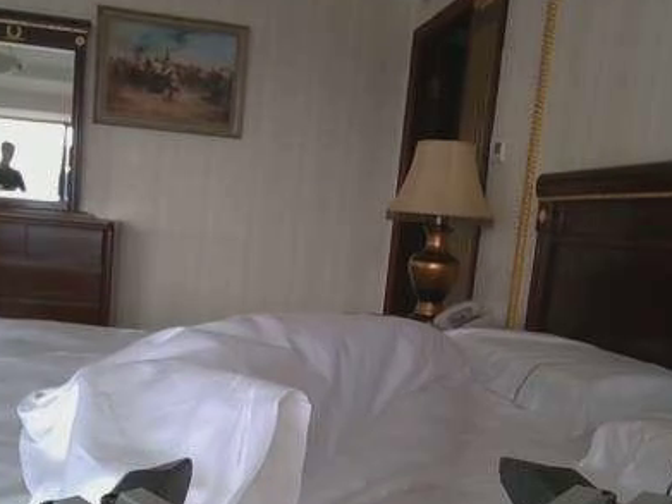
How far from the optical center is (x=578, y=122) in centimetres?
230.1

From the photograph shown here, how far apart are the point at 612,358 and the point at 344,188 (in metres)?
2.461

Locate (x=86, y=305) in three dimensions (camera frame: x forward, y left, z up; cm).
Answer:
(325.1, 121.7, -26.1)

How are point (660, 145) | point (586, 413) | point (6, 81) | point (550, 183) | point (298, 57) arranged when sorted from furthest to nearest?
point (298, 57)
point (6, 81)
point (550, 183)
point (660, 145)
point (586, 413)

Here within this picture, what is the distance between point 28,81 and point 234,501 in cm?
375.4

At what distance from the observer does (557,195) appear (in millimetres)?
2256

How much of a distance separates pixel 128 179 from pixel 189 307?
2.561 ft

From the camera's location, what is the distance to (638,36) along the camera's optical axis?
205.2 centimetres

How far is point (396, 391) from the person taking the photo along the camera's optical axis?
0.884 m

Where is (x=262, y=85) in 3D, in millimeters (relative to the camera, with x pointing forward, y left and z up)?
(3875, 417, 923)

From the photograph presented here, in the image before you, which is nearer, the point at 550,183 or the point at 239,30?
the point at 550,183

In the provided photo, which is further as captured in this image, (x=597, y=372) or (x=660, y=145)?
(x=660, y=145)

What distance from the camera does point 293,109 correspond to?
3924 millimetres

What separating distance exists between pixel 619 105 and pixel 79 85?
8.858ft

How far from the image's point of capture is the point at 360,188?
4.038 m

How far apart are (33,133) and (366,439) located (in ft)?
10.899

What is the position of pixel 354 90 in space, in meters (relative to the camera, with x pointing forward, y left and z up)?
(4.001, -0.104, 0.918)

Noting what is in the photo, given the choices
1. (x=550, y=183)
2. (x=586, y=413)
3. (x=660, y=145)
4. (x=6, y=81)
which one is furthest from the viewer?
(x=6, y=81)

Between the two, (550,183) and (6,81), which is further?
(6,81)

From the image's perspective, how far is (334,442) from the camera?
71.7 cm

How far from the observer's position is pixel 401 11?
4.040 metres

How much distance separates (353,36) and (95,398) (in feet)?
12.655

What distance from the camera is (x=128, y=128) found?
3714 millimetres
